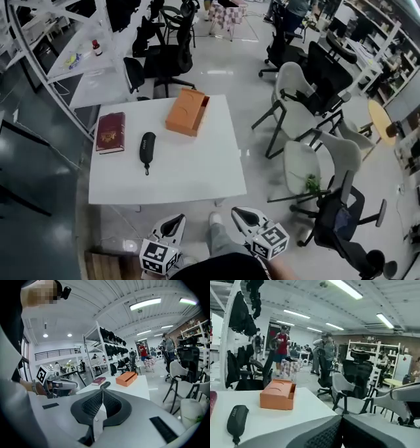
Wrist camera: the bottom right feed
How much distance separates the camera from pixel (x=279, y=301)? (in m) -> 4.100 m
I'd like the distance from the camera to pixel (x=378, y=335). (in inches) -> 171.0 in
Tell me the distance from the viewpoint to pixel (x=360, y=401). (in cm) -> 133.0 cm
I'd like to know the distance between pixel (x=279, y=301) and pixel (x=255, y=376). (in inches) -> 137.0 in
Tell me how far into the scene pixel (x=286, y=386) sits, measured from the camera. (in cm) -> 65.6 cm
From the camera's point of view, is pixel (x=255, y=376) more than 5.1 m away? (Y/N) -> N
